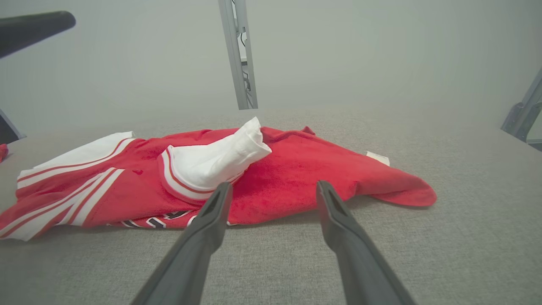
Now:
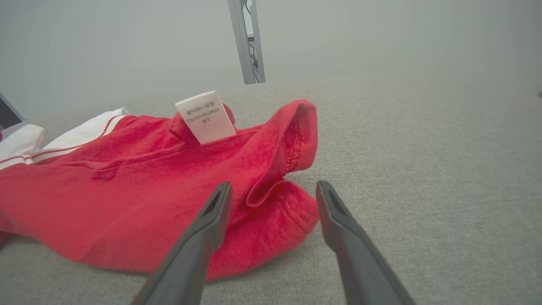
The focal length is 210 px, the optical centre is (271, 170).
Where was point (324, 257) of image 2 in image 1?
[300, 258]
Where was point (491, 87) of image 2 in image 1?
[450, 117]
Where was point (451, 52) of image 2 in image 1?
[424, 82]
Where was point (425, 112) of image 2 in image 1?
[391, 139]
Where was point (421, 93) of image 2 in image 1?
[389, 122]
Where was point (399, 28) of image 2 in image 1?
[377, 61]
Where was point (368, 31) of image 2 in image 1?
[350, 64]
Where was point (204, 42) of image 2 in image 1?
[202, 69]
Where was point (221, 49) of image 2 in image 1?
[217, 75]
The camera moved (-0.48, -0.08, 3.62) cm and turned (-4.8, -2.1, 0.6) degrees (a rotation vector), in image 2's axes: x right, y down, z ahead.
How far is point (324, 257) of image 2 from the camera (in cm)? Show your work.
In image 1: (300, 258)
Lens distortion: small
Corrected for the turn = (300, 258) rotated by (4.8, 2.1, -0.6) degrees = (308, 238)
Shift in y = 238 - 257 = -19 px
Pixels from centre = 238 - 170 = 68 px
Depth = (focal length * move down - pixels from centre * move ahead) / shift = (210 * (-0.08) - 68 * 3.62) / (-19) = (-16.8 - 246.16) / (-19) = -262.96 / (-19) = 13.8 cm
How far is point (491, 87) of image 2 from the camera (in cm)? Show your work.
In image 1: (450, 117)
Lens distortion: too large to triangulate
Depth by eye: about 27.6 cm
